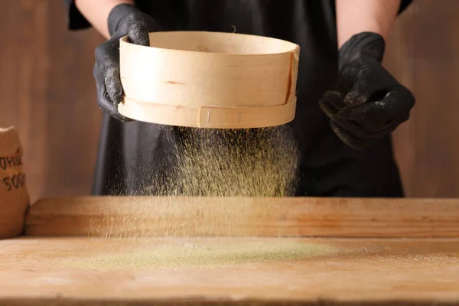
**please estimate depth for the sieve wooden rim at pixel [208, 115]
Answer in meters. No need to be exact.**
It's roughly 1.1 m from the lens.

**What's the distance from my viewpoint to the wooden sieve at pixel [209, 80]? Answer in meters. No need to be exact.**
Roughly 1.1 m.

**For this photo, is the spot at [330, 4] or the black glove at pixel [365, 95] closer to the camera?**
The black glove at pixel [365, 95].

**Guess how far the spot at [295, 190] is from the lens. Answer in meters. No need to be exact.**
Depth: 1.5 m.

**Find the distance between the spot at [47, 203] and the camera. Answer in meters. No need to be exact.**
1.3 m from the camera.

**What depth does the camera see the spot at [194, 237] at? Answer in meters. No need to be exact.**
Estimated at 1.3 m.

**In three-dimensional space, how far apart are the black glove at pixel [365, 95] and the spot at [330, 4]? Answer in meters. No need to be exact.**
I get 0.3 m.

